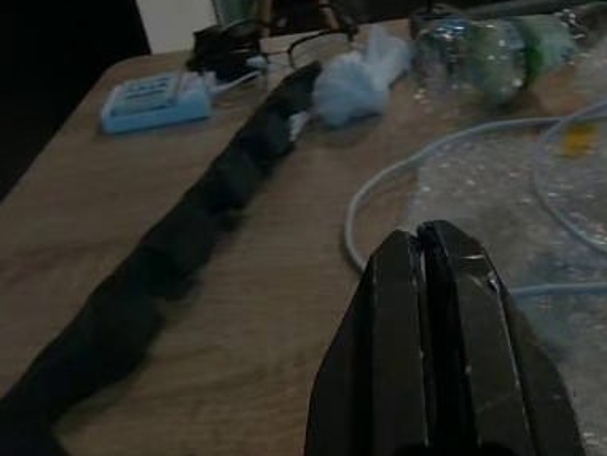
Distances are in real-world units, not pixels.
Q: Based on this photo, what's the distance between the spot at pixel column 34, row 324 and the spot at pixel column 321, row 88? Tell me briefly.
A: Roughly 0.229 metres.
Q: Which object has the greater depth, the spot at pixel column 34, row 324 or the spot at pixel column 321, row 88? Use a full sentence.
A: The spot at pixel column 321, row 88 is the more distant one.
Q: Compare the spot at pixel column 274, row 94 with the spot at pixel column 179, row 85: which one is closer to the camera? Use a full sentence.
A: The spot at pixel column 274, row 94 is closer to the camera.
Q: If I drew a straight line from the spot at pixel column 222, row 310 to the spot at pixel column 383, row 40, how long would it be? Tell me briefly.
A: I get 0.283 metres.
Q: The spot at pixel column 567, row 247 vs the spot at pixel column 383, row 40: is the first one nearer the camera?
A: Yes.
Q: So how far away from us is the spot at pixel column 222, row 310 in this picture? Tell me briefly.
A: About 0.310 metres from the camera.
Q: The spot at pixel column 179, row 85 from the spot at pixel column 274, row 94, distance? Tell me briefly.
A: Close to 0.105 metres.
